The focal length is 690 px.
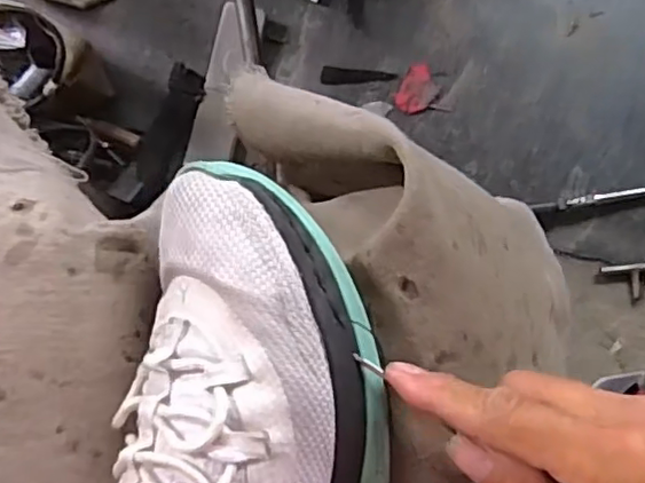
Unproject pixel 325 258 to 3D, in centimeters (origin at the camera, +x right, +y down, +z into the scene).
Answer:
(0.2, 0.6, 27.4)

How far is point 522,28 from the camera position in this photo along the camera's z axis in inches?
29.60

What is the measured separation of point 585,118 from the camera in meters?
0.745

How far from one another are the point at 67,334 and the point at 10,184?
6.8 cm

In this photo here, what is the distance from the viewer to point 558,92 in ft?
2.459

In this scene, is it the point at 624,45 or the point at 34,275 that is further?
the point at 624,45

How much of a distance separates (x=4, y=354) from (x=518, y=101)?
0.613m

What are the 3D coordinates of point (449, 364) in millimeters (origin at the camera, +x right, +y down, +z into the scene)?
(54, 51, 286)

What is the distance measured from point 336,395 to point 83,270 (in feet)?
0.390

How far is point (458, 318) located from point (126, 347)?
146 millimetres

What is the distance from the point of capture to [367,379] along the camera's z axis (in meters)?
0.271

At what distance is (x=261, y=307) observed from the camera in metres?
0.256

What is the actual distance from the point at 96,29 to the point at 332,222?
1.770ft

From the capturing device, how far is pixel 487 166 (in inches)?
29.21

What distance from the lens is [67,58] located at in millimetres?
660

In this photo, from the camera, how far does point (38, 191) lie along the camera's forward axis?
309 mm

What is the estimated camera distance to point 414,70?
74.5 centimetres

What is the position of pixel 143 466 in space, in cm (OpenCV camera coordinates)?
(-6.5, 8.3, 26.3)

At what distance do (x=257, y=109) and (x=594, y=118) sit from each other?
508 mm
